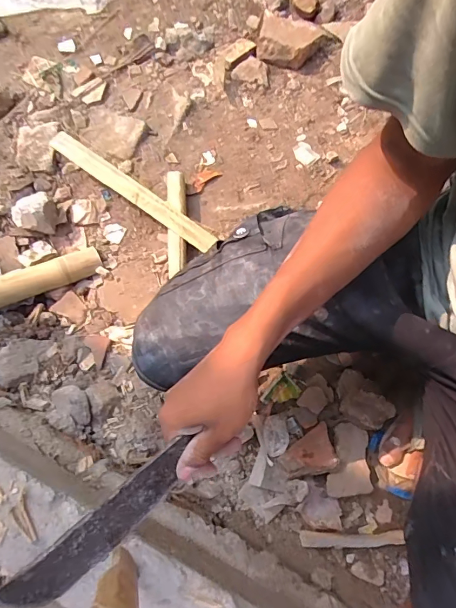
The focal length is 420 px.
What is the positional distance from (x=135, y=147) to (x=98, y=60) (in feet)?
0.957

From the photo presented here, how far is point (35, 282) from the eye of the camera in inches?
29.55

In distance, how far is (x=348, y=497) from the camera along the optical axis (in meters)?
0.662

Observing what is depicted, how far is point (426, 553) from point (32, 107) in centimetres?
104.6

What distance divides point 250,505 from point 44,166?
751 mm

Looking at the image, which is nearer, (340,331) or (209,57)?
(340,331)

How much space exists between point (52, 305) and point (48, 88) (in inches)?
20.44

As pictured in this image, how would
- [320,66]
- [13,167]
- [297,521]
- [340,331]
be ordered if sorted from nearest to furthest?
[340,331], [297,521], [13,167], [320,66]

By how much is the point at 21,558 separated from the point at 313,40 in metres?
1.121

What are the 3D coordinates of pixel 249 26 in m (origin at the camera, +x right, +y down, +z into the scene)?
(0.054, -0.694, 1.061)

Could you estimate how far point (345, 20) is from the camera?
3.492 feet

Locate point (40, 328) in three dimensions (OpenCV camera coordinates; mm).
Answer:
(-329, 45, 739)

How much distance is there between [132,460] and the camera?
0.635m

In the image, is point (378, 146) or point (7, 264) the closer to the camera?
point (378, 146)

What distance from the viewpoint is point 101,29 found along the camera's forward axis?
3.382 ft

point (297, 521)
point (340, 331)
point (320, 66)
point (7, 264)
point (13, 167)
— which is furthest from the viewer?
point (320, 66)

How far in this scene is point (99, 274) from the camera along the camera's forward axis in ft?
2.549

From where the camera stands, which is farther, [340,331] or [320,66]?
[320,66]

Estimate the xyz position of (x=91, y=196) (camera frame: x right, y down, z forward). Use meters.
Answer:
(-0.272, -0.213, 0.841)

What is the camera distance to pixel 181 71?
0.992 m

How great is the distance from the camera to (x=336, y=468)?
653 mm

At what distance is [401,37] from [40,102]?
2.904ft

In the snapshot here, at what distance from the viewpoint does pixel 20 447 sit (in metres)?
0.542
